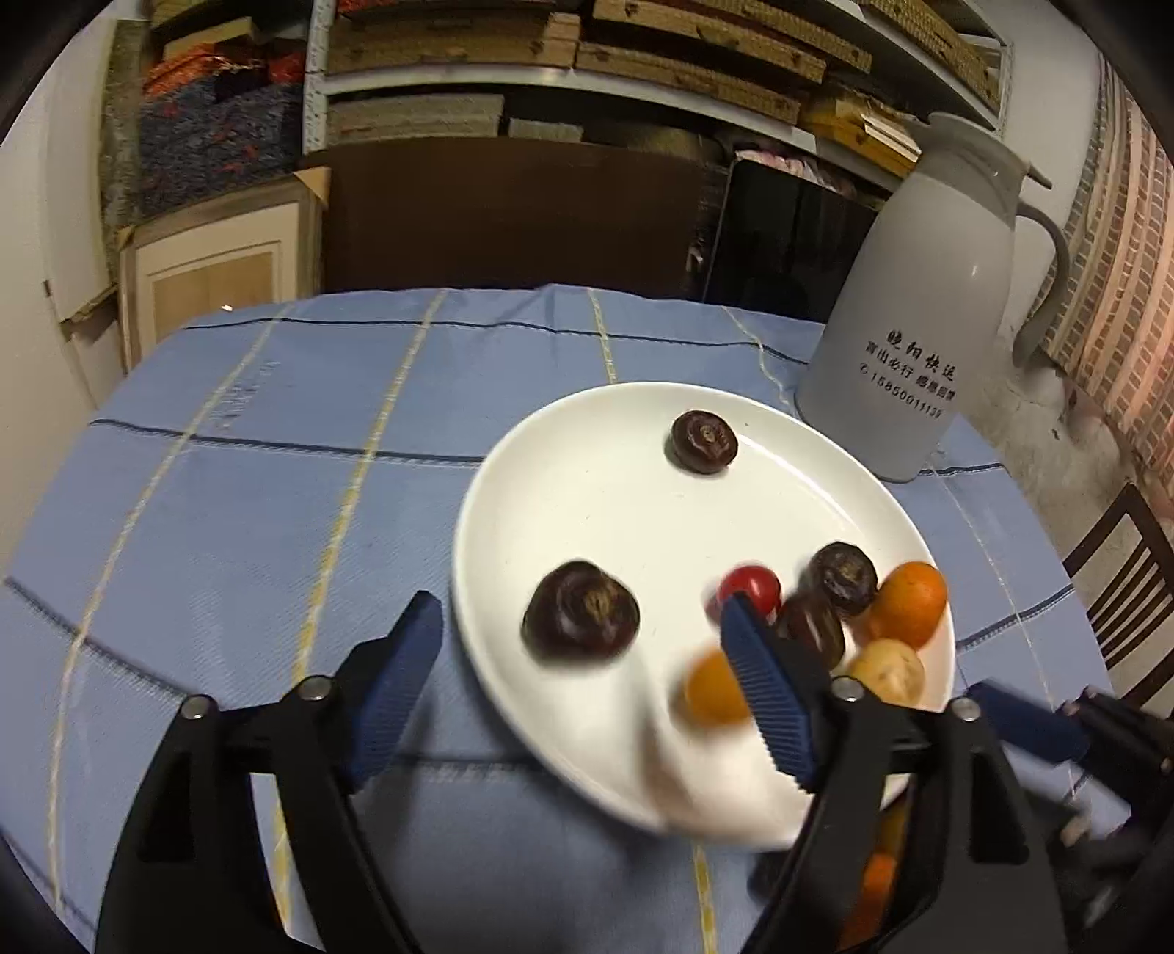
To push the tall white jug off the nearer of the photo's left and right edges, which side of it do I poke, left or right?
A. left
B. right
Answer: A
Suppose the blue checked cloth at pixel (258,478) gets nudged to the left in the picture; would it end up more centred?
A. yes
B. no
Answer: B
Rotate this picture by 180°. Which side is the tall white jug on relative to the blurred orange fruit at pixel (712,688), right or left?
A. right
B. left
Answer: B
